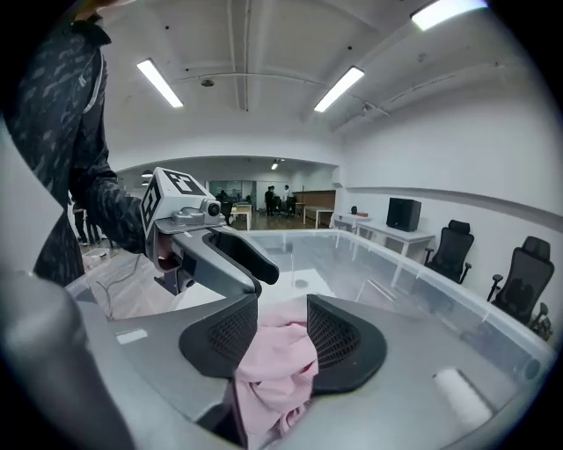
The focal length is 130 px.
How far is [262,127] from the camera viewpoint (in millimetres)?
2784

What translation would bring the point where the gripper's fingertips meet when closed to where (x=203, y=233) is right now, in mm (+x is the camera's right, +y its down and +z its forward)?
(-85, -48, 38)

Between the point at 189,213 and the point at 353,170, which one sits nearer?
the point at 189,213

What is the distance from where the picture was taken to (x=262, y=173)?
4981 millimetres

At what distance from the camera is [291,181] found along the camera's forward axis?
529.9cm

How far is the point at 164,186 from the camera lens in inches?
4.54

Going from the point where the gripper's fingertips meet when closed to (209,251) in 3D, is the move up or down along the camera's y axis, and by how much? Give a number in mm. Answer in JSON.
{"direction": "up", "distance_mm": 31}

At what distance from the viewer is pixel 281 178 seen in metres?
5.19

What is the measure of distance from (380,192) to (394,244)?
3.760 ft

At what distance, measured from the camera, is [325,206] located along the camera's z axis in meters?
4.67

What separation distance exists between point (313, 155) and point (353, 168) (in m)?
1.10

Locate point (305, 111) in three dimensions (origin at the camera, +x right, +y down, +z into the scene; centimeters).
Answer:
(59.8, -292.5, 262.6)

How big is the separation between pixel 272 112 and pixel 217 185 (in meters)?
3.47

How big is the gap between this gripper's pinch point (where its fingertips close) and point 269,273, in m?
0.06

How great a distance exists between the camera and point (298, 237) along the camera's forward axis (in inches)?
11.57

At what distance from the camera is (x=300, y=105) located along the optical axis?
8.034 feet

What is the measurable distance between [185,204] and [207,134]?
3701 mm

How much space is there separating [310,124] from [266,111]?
1173 mm

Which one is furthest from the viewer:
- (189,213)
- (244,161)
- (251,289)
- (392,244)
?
(244,161)

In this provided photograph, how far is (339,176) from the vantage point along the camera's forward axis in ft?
11.36

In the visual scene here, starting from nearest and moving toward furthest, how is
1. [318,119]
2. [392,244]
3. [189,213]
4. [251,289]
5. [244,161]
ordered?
[251,289] → [189,213] → [392,244] → [318,119] → [244,161]

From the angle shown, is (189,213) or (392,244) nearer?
(189,213)

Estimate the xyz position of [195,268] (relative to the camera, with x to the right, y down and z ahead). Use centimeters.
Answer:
(-8.1, 3.7, 11.1)

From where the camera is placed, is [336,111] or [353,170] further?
[353,170]

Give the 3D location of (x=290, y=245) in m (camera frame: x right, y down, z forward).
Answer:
(0.021, 0.036, 0.295)

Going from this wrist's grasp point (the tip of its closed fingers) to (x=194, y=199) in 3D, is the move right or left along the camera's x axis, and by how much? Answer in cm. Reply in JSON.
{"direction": "left", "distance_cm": 10.3}

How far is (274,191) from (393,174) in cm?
412.2
